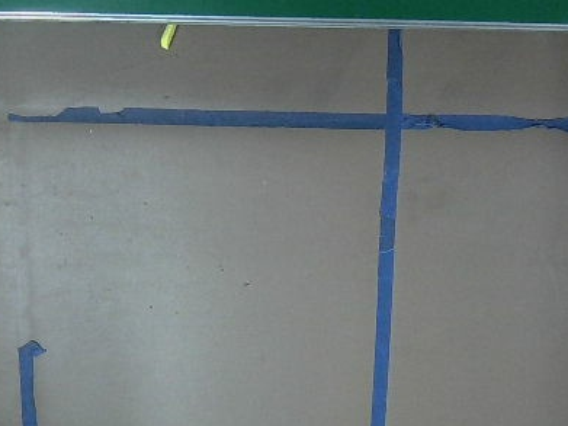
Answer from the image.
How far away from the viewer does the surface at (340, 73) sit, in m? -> I'd estimate 0.441 m.
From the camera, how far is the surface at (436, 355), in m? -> That's 0.458 m.
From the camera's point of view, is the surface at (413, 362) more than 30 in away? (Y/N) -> N
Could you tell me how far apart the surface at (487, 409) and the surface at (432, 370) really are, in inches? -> Best guess: 1.9 in.
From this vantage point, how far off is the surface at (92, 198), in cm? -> Estimated at 45.8 cm.
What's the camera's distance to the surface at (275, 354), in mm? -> 464 mm.
